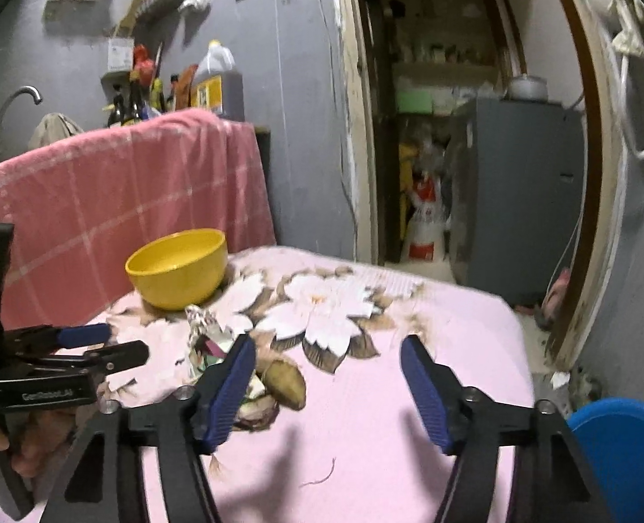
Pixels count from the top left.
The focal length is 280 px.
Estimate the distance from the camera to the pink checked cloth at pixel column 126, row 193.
Around 0.307 m
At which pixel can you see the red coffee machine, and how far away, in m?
I don't see the red coffee machine anywhere in the frame.
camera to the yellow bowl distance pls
Around 0.258 m
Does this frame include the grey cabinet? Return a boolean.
True
